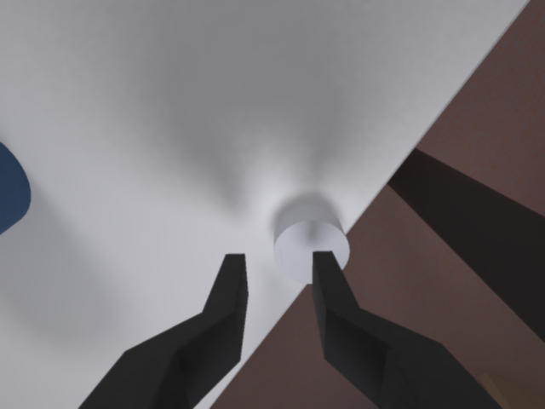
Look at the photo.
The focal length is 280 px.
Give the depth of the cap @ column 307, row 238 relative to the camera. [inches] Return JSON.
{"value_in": 5.1}
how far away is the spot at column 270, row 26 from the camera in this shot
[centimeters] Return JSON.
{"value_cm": 11.0}
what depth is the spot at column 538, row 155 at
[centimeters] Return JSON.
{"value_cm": 90.8}
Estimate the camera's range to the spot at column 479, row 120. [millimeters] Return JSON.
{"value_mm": 868}
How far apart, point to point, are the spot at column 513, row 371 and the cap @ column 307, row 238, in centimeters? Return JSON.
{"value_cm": 182.2}
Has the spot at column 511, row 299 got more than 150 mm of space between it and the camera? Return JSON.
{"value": true}
